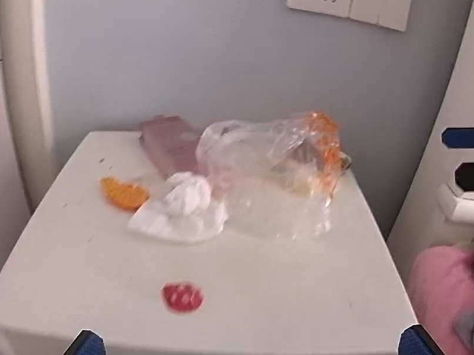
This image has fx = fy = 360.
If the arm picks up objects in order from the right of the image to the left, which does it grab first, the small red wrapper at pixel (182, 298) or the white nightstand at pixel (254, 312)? the white nightstand
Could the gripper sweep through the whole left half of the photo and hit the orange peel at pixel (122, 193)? yes
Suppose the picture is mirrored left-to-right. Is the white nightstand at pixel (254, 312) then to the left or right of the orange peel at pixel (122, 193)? left
